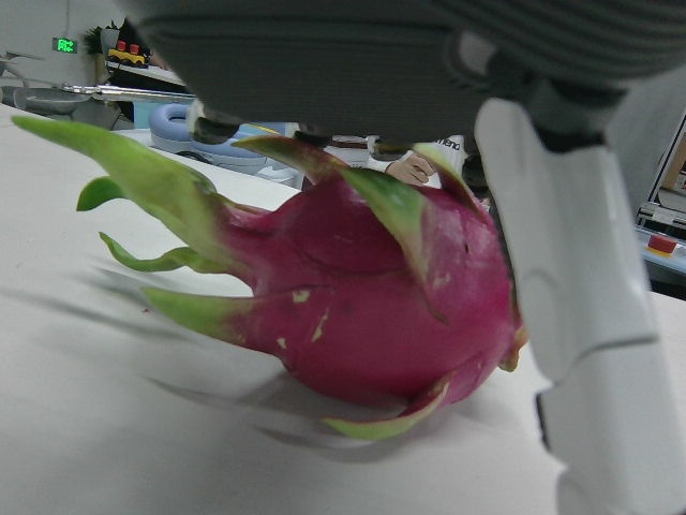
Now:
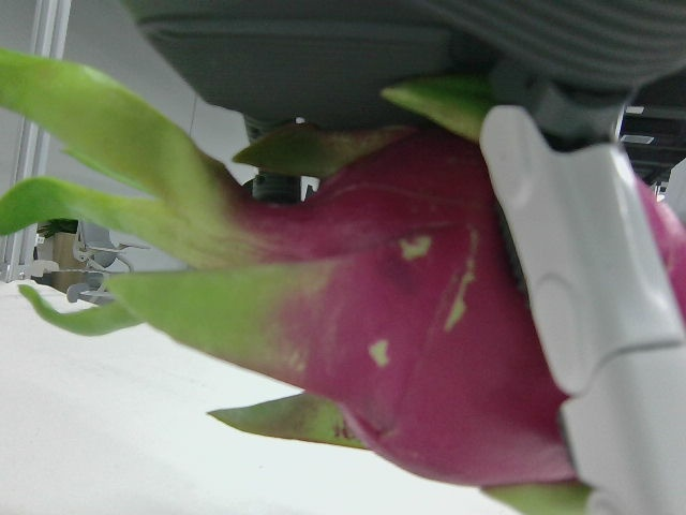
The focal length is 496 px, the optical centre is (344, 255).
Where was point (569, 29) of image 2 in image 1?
on the gripper
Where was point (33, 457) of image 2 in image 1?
[69, 254]
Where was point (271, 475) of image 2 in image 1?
hidden
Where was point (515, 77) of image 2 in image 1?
on the gripper
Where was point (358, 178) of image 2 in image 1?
moved
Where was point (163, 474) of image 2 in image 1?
hidden
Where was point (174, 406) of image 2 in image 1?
hidden
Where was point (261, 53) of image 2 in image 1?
on the gripper
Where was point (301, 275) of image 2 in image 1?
moved
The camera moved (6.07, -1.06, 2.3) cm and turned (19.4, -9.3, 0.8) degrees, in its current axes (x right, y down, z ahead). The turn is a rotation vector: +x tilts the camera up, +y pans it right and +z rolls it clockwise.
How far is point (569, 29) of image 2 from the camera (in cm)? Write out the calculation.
Same point in image 1: it moves with the camera, so can't triangulate
Estimated depth ≈ 6.1 cm
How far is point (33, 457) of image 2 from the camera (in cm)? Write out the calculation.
Same point in image 1: (69, 254)
Lens distortion: small
Without the rotation = (69, 254) rotated by (-19.4, 9.3, -0.8) degrees = (156, 426)
Disparity in x = 156 − 33 = 123 px
Pixels from centre = 156 − 344 = -188 px
Depth = (focal length × move right − pixels from centre × move ahead) / disparity = (496 × 6.07 − (-188) × 2.3) / 123 = (3010.72 − (-432.4)) / 123 = 3443.12 / 123 = 28.0 cm
